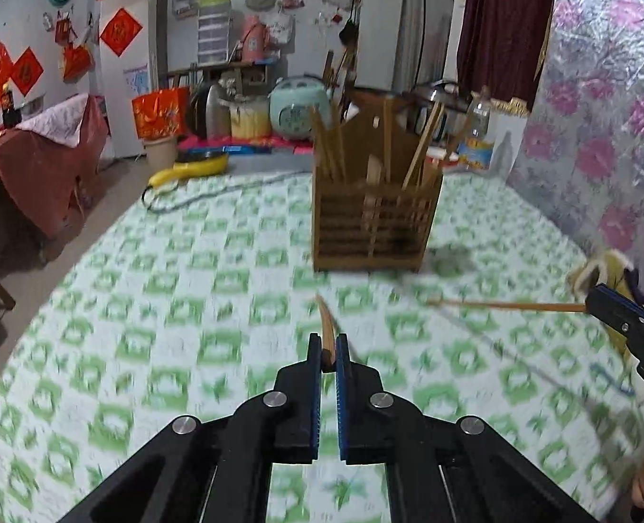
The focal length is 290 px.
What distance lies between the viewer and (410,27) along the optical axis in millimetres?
1675

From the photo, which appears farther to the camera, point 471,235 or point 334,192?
point 471,235

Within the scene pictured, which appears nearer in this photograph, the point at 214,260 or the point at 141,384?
the point at 141,384

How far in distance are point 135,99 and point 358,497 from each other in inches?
90.54

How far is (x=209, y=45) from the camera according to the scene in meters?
1.567

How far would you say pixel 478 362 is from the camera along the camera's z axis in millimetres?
251

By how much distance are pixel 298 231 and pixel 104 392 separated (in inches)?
13.43

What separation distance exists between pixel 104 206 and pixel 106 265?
5.357ft

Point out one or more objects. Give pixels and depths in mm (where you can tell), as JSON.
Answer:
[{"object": "flowery plastic-covered wall", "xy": [621, 127]}, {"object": "wooden chopstick", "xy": [326, 321]}, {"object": "green-checked tablecloth", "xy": [161, 335], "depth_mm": 258}, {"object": "wooden utensil holder", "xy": [374, 222], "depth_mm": 330}]

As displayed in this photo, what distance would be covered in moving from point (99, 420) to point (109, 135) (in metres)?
2.781

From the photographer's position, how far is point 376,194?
0.310m

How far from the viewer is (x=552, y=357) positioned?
0.247 m

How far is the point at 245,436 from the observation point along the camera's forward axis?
0.195 ft

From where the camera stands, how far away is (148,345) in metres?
0.244

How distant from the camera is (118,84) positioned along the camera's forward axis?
163.1 cm

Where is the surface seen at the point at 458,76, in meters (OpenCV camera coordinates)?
(0.557, -0.774, 0.936)

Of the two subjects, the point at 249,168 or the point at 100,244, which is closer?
the point at 100,244

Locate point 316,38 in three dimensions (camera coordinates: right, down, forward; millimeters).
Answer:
(-54, -1835, 1891)
